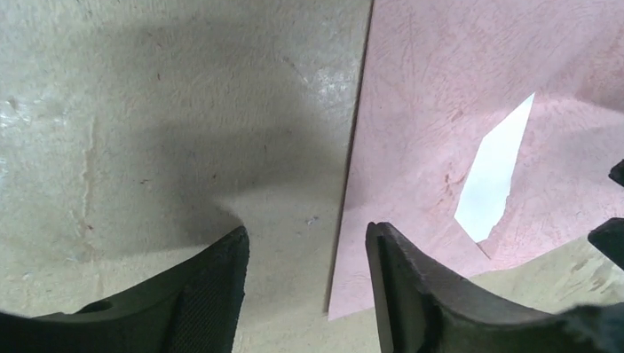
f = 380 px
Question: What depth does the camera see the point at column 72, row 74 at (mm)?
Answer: 101 mm.

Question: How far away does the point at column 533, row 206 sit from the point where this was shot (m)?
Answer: 0.210 m.

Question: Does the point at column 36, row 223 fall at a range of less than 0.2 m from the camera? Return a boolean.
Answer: True

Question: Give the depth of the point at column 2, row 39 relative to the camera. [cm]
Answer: 9.2 cm.

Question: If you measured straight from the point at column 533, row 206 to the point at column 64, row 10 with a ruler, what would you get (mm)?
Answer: 226 mm.

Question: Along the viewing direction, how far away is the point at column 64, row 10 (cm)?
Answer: 9.2 cm.

